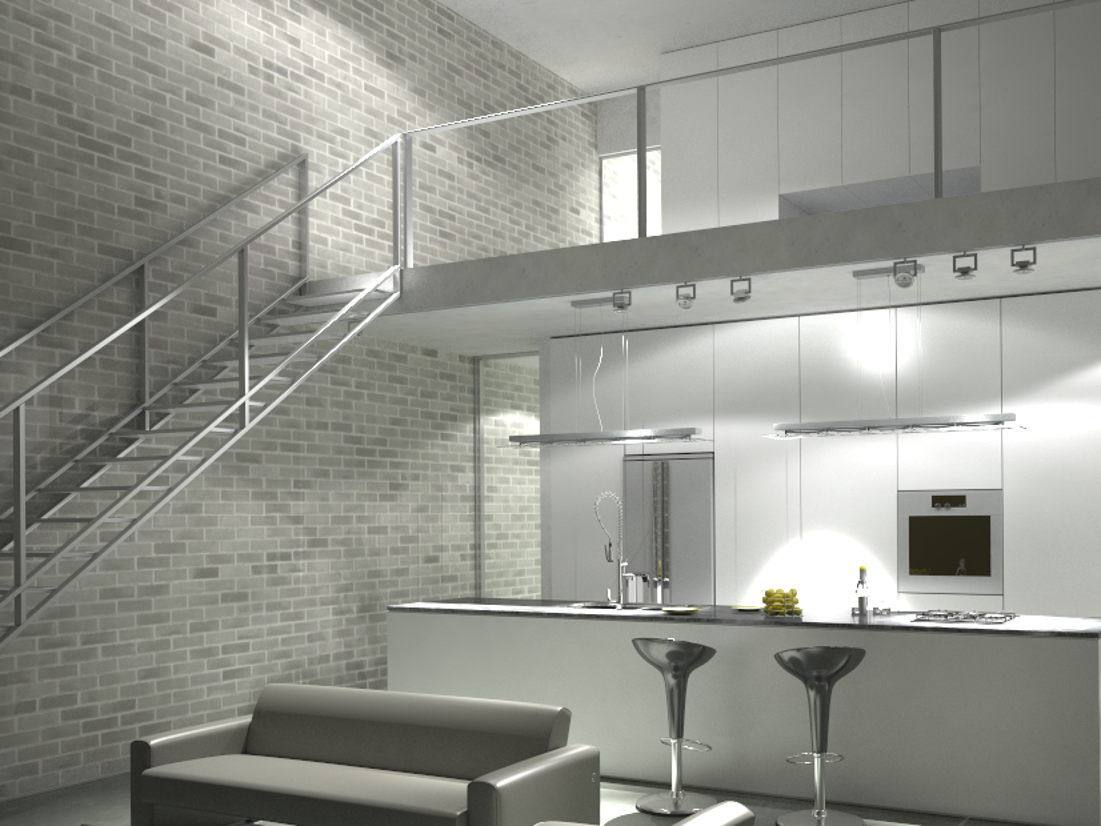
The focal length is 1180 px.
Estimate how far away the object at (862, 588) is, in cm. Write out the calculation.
Endpoints: (861, 565), (861, 617)
True size ≈ 30.3 cm
Apparent size = 617 − 565 = 52 px
Depth = focal length × true size / apparent size = 1180 × 30.3 / 52 = 687.6 cm
